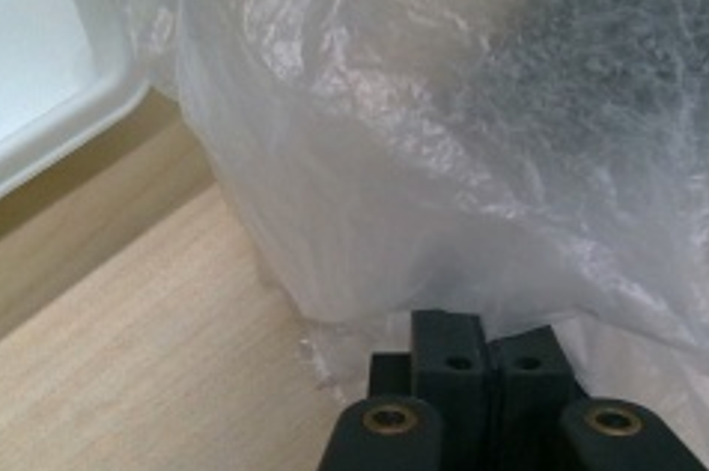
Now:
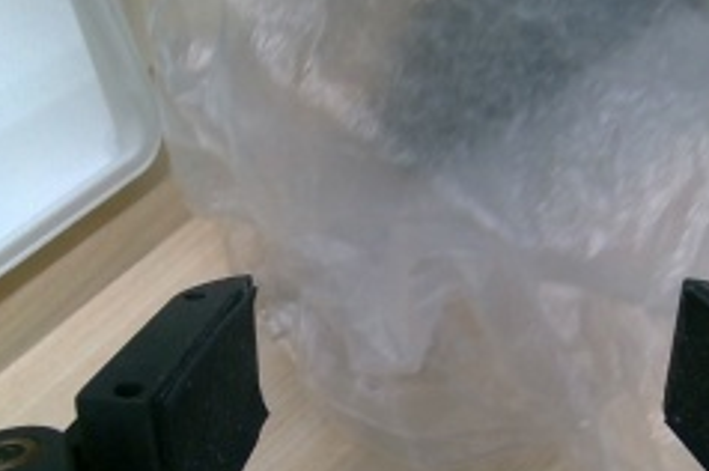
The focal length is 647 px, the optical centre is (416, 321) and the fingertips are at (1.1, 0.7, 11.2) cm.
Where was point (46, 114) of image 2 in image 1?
out of view
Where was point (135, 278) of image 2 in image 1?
[111, 279]
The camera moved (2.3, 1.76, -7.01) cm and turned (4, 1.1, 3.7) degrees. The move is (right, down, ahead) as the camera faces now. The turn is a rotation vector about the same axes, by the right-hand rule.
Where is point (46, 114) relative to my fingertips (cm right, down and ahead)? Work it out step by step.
In image 1: out of view, so can't triangulate
Depth by eye ≈ 21.5 cm
Right of the camera = (x - centre x) * depth / focal length = (46 - 416) * 21.5 / 647 = -12.3 cm
Down from the camera = (y - centre y) * depth / focal length = (114 - 321) * 21.5 / 647 = -6.9 cm
From the fingertips = (right, down, depth) - fingertips = (-12.3, -6.9, 21.5) - (1.1, 0.7, 11.2) = (-13.4, -7.6, 10.3) cm
Between the fingers? no
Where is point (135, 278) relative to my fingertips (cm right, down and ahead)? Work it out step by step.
In image 1: (111, 279)
Lens distortion: small
Without the rotation = (111, 279) rotated by (-4, -1.1, -3.7) degrees = (95, 344)
Disparity in y = 344 - 278 = 66 px
Pixels from centre = 344 - 321 = 23 px
Depth = (focal length * move down - pixels from centre * move ahead) / disparity = (647 * 1.76 - 23 * (-7.01)) / 66 = (1138.72 - (-161.23)) / 66 = 1299.95 / 66 = 19.7 cm
Right of the camera = (x - centre x) * depth / focal length = (135 - 416) * 19.7 / 647 = -8.6 cm
Down from the camera = (y - centre y) * depth / focal length = (278 - 321) * 19.7 / 647 = -1.3 cm
From the fingertips = (right, down, depth) - fingertips = (-8.6, -1.3, 19.7) - (1.1, 0.7, 11.2) = (-9.7, -2.0, 8.5) cm
Between the fingers? no
